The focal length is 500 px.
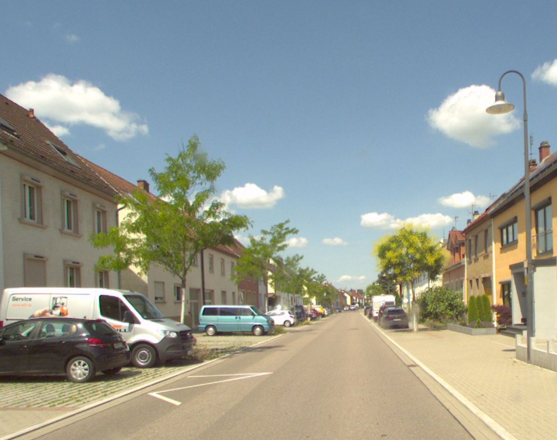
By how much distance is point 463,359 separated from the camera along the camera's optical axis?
42.1 feet

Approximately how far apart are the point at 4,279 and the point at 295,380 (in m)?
12.8

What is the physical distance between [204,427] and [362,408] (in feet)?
7.83

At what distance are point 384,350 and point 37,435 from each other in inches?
483

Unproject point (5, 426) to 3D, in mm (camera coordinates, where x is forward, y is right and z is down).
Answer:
(7620, -4023, 3066)

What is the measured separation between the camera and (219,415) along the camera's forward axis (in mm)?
7285

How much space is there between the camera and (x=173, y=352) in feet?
46.4

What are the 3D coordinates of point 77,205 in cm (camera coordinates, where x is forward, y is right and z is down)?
(2422, -881, -44)

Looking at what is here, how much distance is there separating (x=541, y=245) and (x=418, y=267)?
822cm

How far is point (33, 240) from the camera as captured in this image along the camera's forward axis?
813 inches

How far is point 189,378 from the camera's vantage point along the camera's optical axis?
12.5 meters

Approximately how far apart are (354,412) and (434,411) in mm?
1191

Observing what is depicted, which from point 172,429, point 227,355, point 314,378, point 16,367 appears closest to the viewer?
point 172,429

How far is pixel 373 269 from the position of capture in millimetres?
27598

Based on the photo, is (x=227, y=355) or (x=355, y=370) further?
(x=227, y=355)

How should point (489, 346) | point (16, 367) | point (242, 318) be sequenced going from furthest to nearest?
point (242, 318), point (489, 346), point (16, 367)

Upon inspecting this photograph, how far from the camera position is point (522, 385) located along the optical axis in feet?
26.8

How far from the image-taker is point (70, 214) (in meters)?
23.8

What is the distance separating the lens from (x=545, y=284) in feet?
60.9

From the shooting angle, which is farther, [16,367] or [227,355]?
[227,355]

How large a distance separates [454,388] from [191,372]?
25.0 feet

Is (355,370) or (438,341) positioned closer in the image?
(355,370)

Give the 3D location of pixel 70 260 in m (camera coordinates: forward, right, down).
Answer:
(22.91, -8.81, 1.90)
